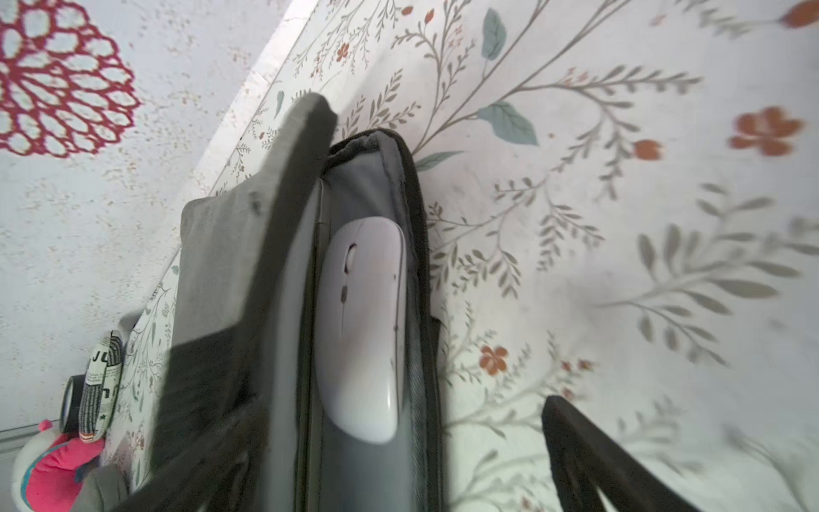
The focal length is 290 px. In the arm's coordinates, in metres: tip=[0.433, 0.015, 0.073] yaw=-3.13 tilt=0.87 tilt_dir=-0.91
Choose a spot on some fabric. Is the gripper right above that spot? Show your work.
Fabric: pixel (610, 132)
Spot straight below the gripper: (480, 381)
Error right in the picture ~ 0.064 m
Error up in the picture ~ 0.105 m
Picture right, in the arm's axes = (cos(yaw), sin(yaw)) = (cos(-3.13), sin(-3.13)) = (-1.000, -0.012)
Picture up, in the arm's axes = (-sin(yaw), cos(yaw)) = (0.012, -1.000)
Move = error right * picture right + error up * picture up = 0.064 * (-1.000, -0.012) + 0.105 * (0.012, -1.000) = (-0.063, -0.106) m
New position = tip + move = (0.433, 0.015) + (-0.063, -0.106) = (0.370, -0.091) m
Length of the move = sqrt((-0.063)**2 + (-0.106)**2) = 0.123 m
Lined up (within 0.02 m)? 0.123 >= 0.02, so no
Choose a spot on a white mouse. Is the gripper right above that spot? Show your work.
White mouse: pixel (362, 281)
Spot straight below the gripper: (480, 381)
Error right in the picture ~ -0.050 m
Error up in the picture ~ 0.047 m
Picture right, in the arm's axes = (cos(yaw), sin(yaw)) = (cos(-3.13), sin(-3.13)) = (-1.000, -0.012)
Picture up, in the arm's axes = (-sin(yaw), cos(yaw)) = (0.012, -1.000)
Move = error right * picture right + error up * picture up = -0.050 * (-1.000, -0.012) + 0.047 * (0.012, -1.000) = (0.051, -0.046) m
New position = tip + move = (0.433, 0.015) + (0.051, -0.046) = (0.484, -0.031) m
Length of the move = sqrt(0.051**2 + (-0.046)**2) = 0.069 m
Lined up (within 0.02 m)? 0.069 >= 0.02, so no
